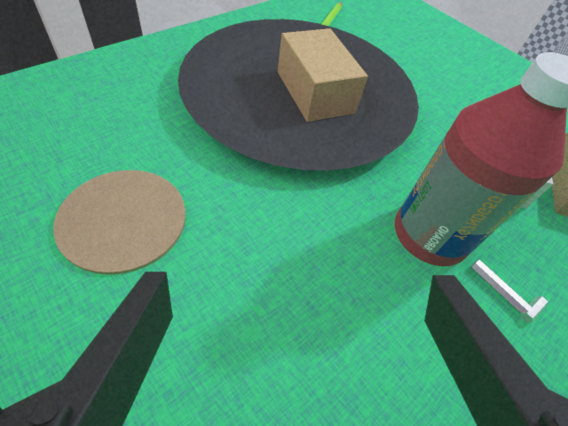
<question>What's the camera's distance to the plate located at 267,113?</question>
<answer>~379 millimetres</answer>
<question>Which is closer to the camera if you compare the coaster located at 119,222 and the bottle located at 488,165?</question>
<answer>the bottle</answer>
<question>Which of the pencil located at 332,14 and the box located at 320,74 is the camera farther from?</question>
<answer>the pencil</answer>
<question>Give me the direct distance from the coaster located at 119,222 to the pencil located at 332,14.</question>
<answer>~405 millimetres</answer>
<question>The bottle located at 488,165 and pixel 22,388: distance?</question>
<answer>~303 millimetres</answer>
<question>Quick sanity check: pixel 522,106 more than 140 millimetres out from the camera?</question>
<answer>yep</answer>
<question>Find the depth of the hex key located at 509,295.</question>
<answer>~283 millimetres</answer>
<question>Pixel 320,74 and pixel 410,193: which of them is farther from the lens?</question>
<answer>pixel 320,74</answer>
